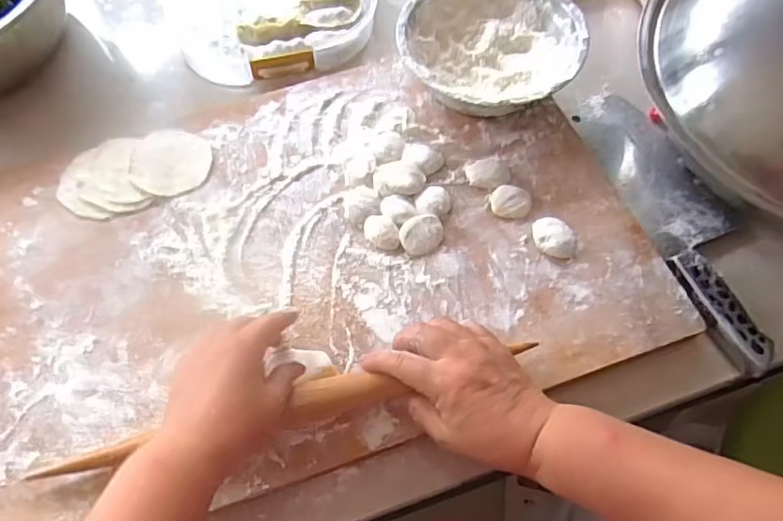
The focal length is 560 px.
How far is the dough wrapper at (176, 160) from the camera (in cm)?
52.0
